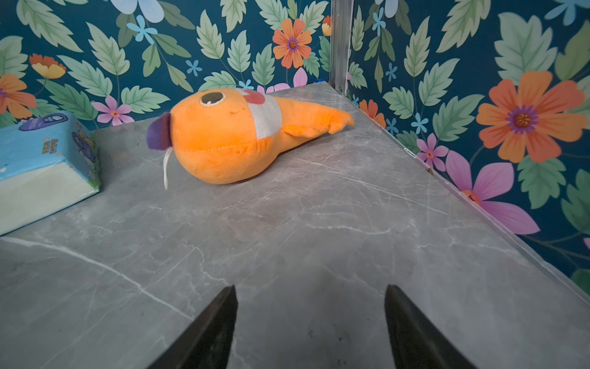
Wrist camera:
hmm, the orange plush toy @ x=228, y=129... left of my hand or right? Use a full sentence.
Relative to the end effector, the orange plush toy @ x=228, y=129 falls on the left.
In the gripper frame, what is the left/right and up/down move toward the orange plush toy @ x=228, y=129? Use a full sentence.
The in-plane displacement from the gripper axis to the orange plush toy @ x=228, y=129 amounts to 0.072 m to the left and 0.039 m up.
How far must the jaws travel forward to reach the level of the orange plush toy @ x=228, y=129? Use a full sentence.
In the gripper's forward direction, the gap from the tips to the orange plush toy @ x=228, y=129 measures 0.130 m.
